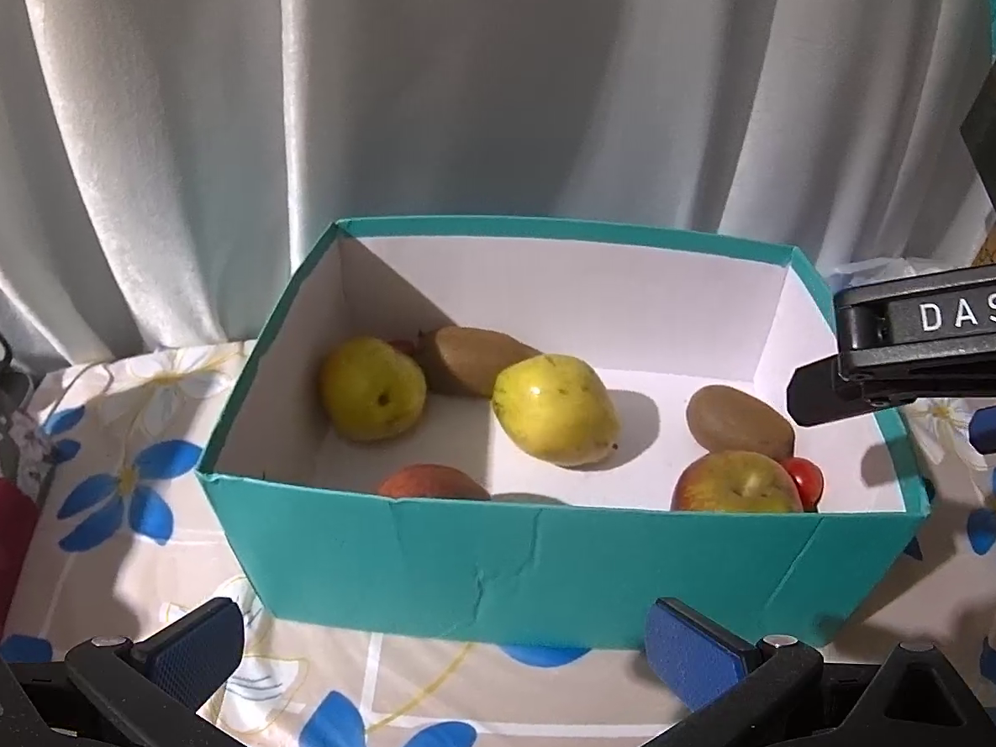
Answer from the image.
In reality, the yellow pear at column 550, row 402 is 6 centimetres wide.
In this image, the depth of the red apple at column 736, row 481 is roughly 27 centimetres.
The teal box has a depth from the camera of 22 centimetres.
